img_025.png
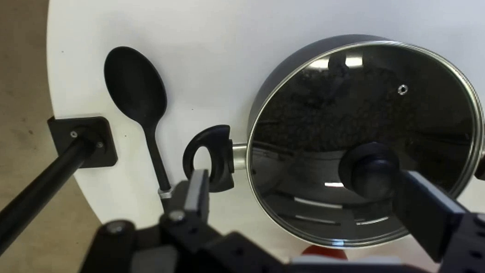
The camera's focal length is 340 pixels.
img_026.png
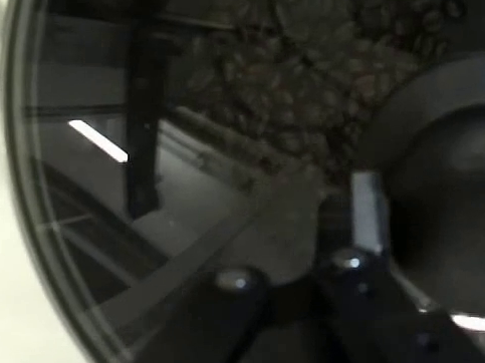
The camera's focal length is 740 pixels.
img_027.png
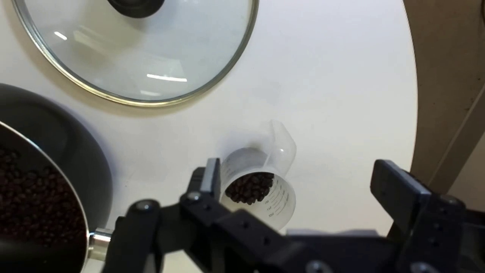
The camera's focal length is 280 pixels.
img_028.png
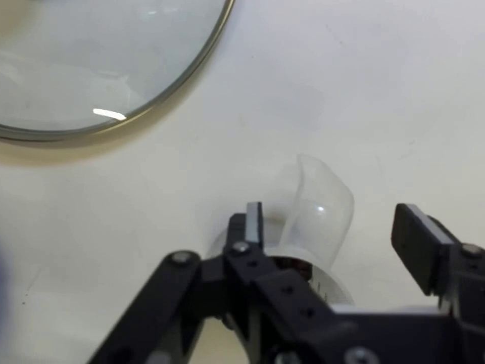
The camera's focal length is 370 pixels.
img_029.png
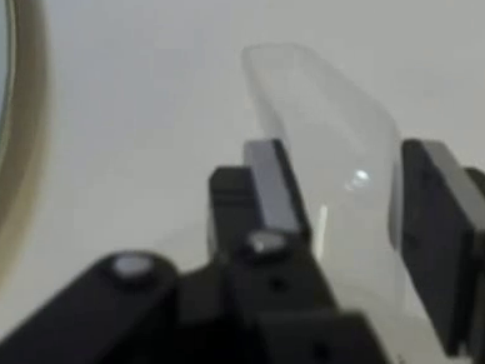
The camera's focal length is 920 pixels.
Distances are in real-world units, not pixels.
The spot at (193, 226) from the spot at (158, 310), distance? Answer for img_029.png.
I get 18.7 centimeters.
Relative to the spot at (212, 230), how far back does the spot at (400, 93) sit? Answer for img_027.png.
Roughly 26.6 centimeters.
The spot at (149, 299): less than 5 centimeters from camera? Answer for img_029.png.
No
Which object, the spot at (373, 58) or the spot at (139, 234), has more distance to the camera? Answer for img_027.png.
The spot at (373, 58), I'd say.
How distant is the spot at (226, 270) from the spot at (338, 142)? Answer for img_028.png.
Around 15.0 centimeters, point to point.
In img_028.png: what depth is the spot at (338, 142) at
The depth is 24.1 centimeters.
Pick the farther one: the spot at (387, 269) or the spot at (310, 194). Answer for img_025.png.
I'd go with the spot at (310, 194).
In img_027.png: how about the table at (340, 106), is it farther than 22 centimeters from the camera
Yes
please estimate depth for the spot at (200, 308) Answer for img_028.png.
The camera is 11.6 centimeters from the spot at (200, 308).
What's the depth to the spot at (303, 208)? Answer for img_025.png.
The camera is 46.9 centimeters from the spot at (303, 208).
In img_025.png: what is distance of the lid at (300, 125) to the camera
That's 46.6 centimeters.
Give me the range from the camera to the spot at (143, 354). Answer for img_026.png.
It's about 10.7 centimeters away.
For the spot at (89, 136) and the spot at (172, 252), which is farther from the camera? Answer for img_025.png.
My answer is the spot at (89, 136).
